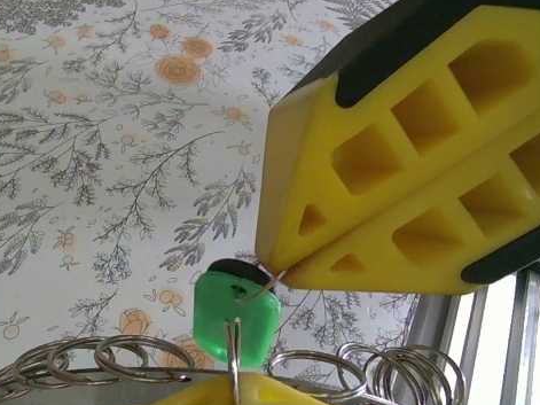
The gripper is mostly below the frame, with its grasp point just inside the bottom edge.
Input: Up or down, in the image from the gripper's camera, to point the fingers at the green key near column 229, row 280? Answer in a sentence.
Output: Pointing the TCP at the green key near column 229, row 280 means moving it in the image up.
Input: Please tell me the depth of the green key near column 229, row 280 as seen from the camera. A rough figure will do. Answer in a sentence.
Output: The camera sees the green key near column 229, row 280 at a depth of 10 centimeters.
